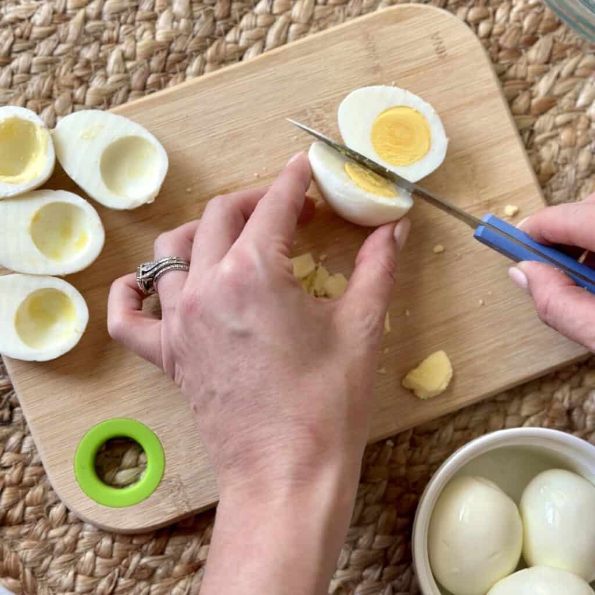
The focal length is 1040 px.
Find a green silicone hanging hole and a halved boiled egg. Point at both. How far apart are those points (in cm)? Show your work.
Green silicone hanging hole: at (138, 482), depth ≈ 47.1 cm
Halved boiled egg: at (110, 158), depth ≈ 47.5 cm
Offset across the image ≈ 14.8 cm
Depth offset = 47.5 - 47.1 = 0.4 cm
Distance = √(offset across the image² + depth offset²) = √(14.8² + 0.4²) = 14.8 cm
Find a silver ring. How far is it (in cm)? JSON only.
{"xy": [157, 272], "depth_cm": 43.9}
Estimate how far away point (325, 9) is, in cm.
49.8
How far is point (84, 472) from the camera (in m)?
0.465
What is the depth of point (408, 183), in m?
0.451
